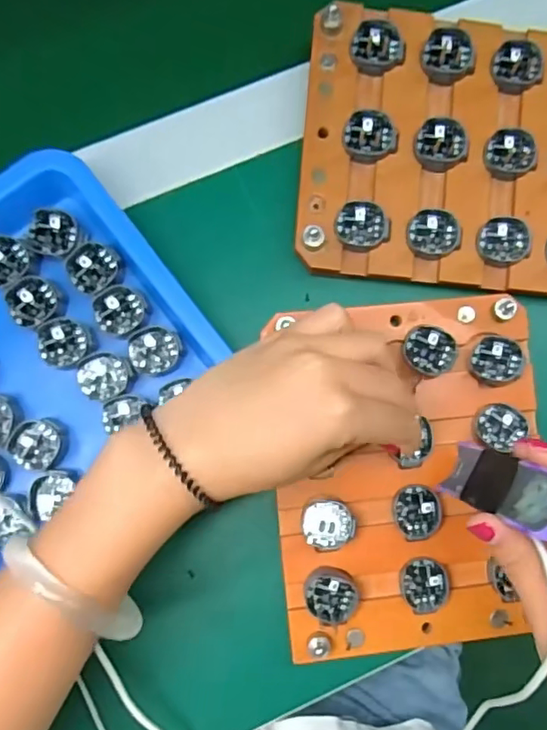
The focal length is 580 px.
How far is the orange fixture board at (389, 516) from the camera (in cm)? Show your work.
Opposite edges: (407, 302), (407, 649)
Real size: about 19.0 cm
Size in the image = 649 - 302 = 347 px
Distance = focal length * real size / size in the image = 580 * 19.0 / 347 = 31.8 cm
